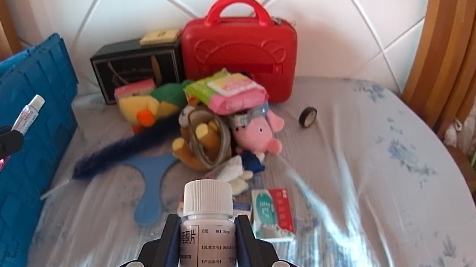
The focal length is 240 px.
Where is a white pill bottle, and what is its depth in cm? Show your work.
Location: (207, 236)
Endpoints: (180, 233), (234, 233)
Size in the image = 234 - 180 = 54 px
True size: about 2.5 cm
Depth = focal length * true size / size in the image = 240 * 2.5 / 54 = 11.1 cm
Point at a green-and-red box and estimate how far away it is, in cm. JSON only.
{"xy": [272, 213], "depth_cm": 41.7}
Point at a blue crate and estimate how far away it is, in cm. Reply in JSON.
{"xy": [34, 160], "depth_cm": 40.7}
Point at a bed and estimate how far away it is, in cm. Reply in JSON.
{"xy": [386, 205], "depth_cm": 40.9}
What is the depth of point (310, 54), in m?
0.708
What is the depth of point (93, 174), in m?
0.535
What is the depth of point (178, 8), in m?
0.614
